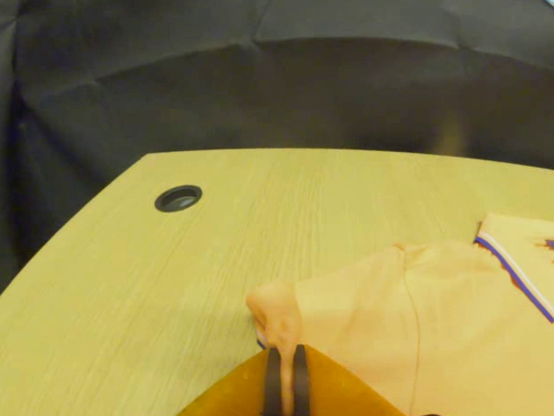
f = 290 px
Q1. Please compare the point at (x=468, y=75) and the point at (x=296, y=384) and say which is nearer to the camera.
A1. the point at (x=296, y=384)

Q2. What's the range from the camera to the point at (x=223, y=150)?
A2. 43.2 centimeters

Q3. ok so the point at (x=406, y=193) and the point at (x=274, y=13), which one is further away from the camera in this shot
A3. the point at (x=274, y=13)

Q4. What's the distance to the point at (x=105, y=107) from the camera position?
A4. 47.7 centimeters

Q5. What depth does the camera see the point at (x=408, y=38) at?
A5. 33.0 centimeters

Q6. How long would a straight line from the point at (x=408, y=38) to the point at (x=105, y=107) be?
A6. 56.4 centimeters

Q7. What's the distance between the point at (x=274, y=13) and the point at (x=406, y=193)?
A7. 36.0 centimeters

